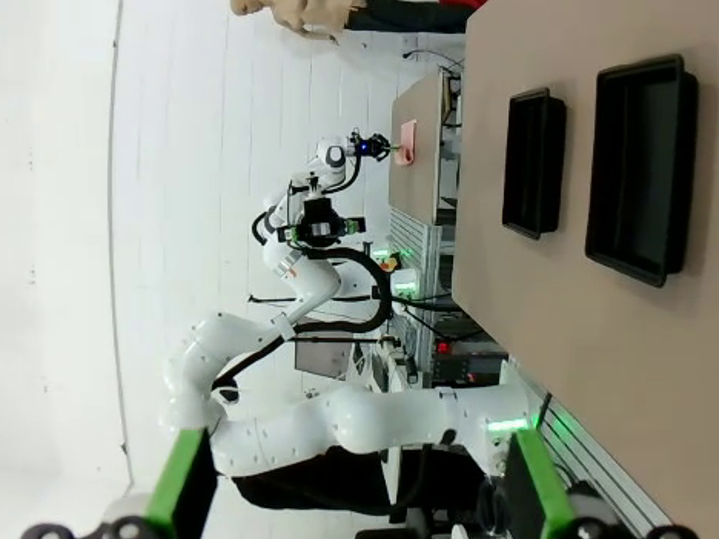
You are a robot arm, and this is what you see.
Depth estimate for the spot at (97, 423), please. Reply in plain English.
Looking through the camera, the spot at (97, 423) is about 3596 mm away.
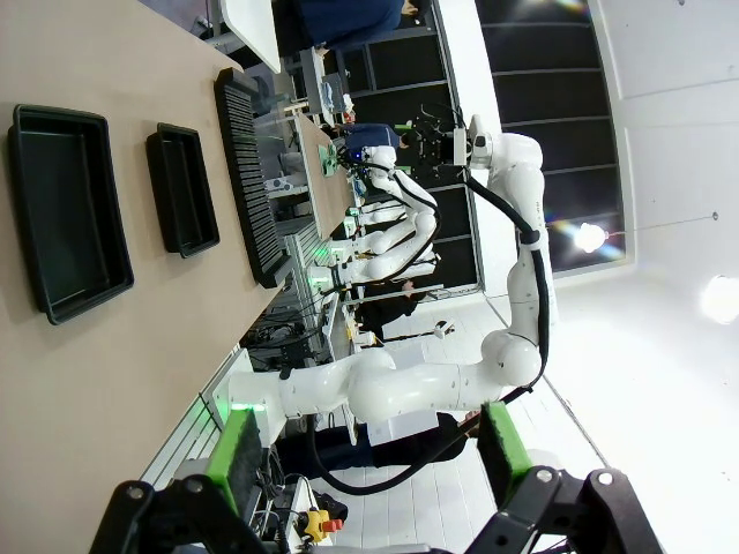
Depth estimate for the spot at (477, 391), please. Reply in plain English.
Looking through the camera, the spot at (477, 391) is about 882 mm away.
